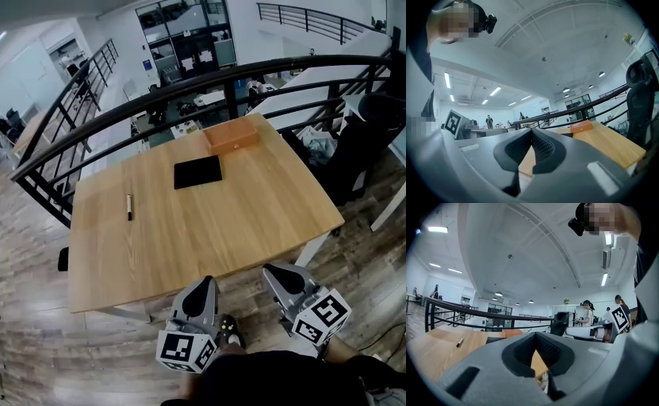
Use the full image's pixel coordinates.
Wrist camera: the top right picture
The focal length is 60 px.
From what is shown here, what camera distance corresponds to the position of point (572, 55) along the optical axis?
2542 mm

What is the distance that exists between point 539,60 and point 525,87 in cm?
162.2

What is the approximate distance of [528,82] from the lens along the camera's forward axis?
267.8 centimetres

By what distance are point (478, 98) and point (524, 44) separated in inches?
230.22

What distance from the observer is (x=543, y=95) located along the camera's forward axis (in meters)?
4.011

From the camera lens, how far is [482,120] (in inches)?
173.65

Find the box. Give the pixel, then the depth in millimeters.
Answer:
[581,126], 505 millimeters

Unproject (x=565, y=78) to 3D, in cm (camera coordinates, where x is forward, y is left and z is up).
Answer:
(457.6, -281.5, 173.0)

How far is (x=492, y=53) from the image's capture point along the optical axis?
135.3 centimetres

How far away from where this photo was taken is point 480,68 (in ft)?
3.373

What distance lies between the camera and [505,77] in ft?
5.386

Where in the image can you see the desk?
[603, 144]

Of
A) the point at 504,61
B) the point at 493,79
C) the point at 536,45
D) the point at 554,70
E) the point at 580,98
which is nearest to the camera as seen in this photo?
the point at 493,79

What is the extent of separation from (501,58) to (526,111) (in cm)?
522.1

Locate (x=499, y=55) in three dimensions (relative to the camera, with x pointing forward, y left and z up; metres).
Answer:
(1.570, 1.102, 1.430)

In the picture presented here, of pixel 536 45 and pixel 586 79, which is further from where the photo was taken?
pixel 586 79

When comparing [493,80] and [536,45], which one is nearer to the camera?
[493,80]

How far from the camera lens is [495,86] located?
395.8 cm

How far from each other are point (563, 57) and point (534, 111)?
4964 millimetres
